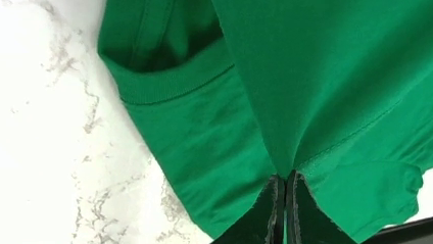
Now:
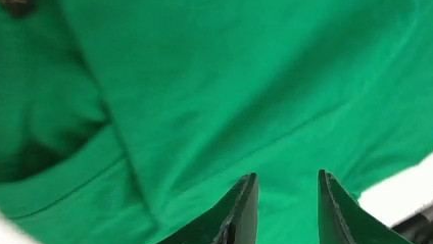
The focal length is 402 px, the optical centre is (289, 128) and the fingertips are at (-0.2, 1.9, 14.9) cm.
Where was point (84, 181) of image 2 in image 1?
[184, 91]
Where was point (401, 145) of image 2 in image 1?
out of view
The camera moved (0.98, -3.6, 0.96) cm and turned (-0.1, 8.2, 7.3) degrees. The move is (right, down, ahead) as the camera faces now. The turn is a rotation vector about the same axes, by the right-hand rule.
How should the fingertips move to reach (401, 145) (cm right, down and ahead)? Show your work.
Match in image 1: out of view, so can't triangulate
Depth ≈ 38.2 cm
Right of the camera = (x - centre x) * depth / focal length = (401 - 289) * 38.2 / 402 = 10.6 cm
Down from the camera = (y - centre y) * depth / focal length = (145 - 128) * 38.2 / 402 = 1.6 cm
From the fingertips = (right, down, depth) - fingertips = (10.6, 1.6, 38.2) - (-0.2, 1.9, 14.9) = (10.8, -0.3, 23.3) cm
Is that point where the fingertips would close? no
